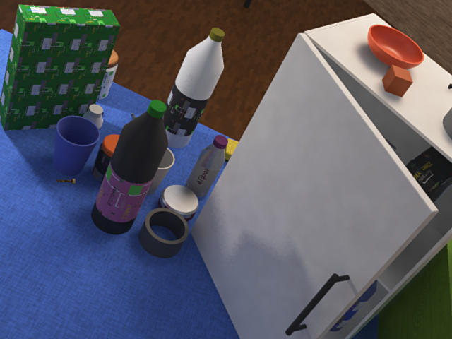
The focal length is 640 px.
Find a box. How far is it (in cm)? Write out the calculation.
Position in the image: (55, 64)
Edge pixels: (8, 60), (103, 79)
Size in pixels = √((103 − 8)² + (79 − 60)²) = 97 px
True size ≈ 19.8 cm
Depth = focal length × true size ÷ size in pixels = 640 × 19.8 ÷ 97 = 130.6 cm
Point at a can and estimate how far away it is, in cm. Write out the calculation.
Position in the image: (179, 200)
Edge pixels: (161, 192), (196, 209)
Size in pixels = √((196 − 161)² + (209 − 192)²) = 39 px
True size ≈ 8.3 cm
Depth = focal length × true size ÷ size in pixels = 640 × 8.3 ÷ 39 = 136.2 cm
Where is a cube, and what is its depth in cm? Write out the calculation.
Position in the image: (397, 80)
Edge pixels: (384, 76), (410, 86)
Size in pixels = √((410 − 384)² + (86 − 76)²) = 28 px
True size ≈ 4.3 cm
Depth = focal length × true size ÷ size in pixels = 640 × 4.3 ÷ 28 = 98.3 cm
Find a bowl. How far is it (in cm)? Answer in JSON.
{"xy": [394, 46], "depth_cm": 110.5}
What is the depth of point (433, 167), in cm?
100.6
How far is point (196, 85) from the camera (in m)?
1.40
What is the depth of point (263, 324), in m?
1.15
